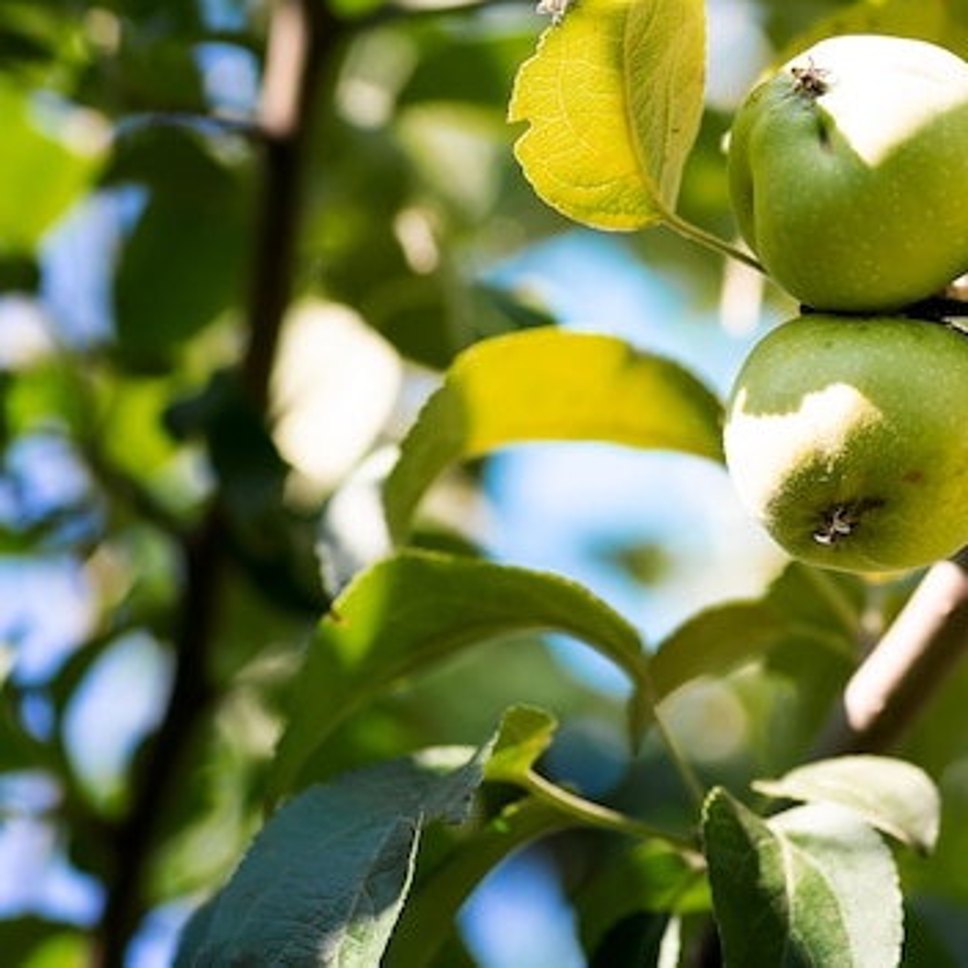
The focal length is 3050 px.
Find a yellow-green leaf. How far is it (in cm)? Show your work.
Pixel: (551, 408)
Edge pixels: (402, 438), (699, 383)
Apparent size = √((699 - 402)² + (438 - 383)²) = 302 px
True size ≈ 5.9 cm
Distance = focal length × true size / apparent size = 3050 × 5.9 / 302 = 59.6 cm
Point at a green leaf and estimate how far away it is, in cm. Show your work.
Pixel: (427, 633)
Edge pixels: (295, 677), (595, 595)
Apparent size = √((595 - 295)² + (677 - 595)²) = 311 px
True size ≈ 5.9 cm
Distance = focal length × true size / apparent size = 3050 × 5.9 / 311 = 57.9 cm
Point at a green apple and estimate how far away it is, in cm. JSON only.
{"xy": [870, 438], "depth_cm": 48.8}
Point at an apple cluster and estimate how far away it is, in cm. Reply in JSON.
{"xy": [878, 334], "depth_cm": 50.1}
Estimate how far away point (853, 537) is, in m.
0.503
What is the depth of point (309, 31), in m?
0.785
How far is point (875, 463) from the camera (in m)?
0.490
